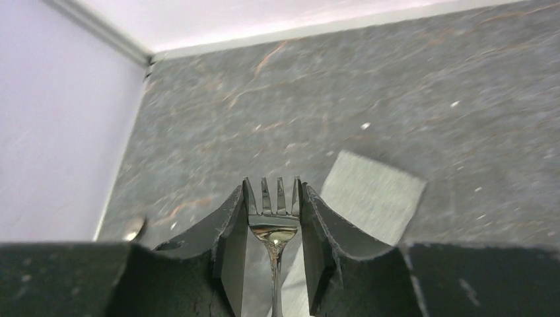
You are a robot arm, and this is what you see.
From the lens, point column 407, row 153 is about 32.2 cm away.
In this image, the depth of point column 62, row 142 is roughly 53.9 cm.
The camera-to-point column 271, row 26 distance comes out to 47.2 cm.
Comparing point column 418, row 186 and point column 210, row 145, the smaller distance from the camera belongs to point column 418, row 186.
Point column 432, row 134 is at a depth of 31.5 cm.
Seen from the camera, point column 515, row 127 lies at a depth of 28.2 cm.
